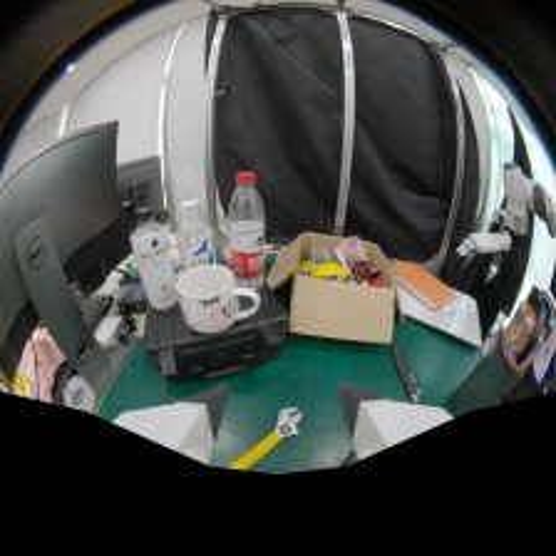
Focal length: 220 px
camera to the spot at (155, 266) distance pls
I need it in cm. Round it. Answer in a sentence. Looking through the camera, the spot at (155, 266) is about 32 cm away.
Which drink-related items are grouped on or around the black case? A white mug and three bottles
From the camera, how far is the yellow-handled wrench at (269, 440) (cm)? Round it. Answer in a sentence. The depth of the yellow-handled wrench at (269, 440) is 28 cm.
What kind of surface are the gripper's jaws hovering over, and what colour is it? A green tabletop
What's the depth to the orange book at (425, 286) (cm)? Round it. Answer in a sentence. From where the picture was taken, the orange book at (425, 286) is about 61 cm away.
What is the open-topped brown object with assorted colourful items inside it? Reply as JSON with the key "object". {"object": "cardboard box"}
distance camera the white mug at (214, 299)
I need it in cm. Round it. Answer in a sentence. Seen from the camera, the white mug at (214, 299) lies at a depth of 28 cm.
